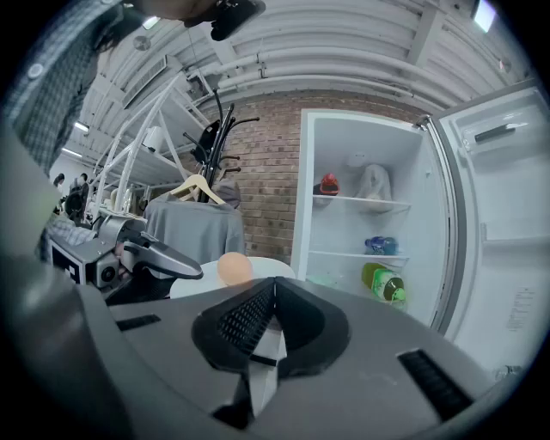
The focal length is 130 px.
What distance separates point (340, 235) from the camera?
Approx. 0.680 m
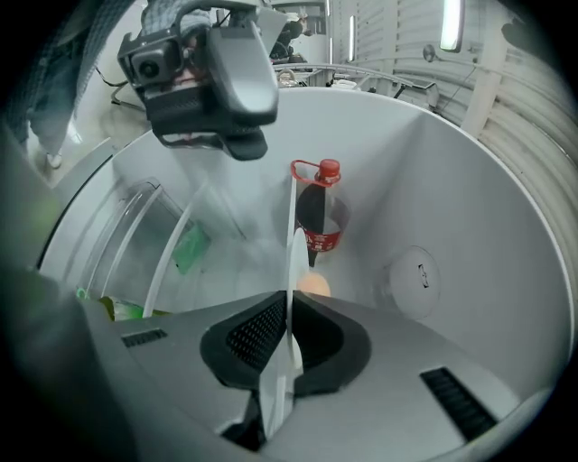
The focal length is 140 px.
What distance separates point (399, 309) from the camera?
Approx. 0.184 m
